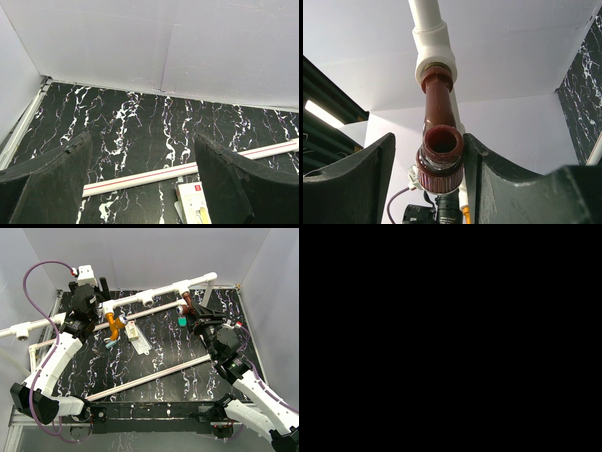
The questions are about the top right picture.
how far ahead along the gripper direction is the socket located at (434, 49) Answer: 3.0 inches
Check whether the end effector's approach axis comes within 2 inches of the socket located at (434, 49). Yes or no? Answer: Yes
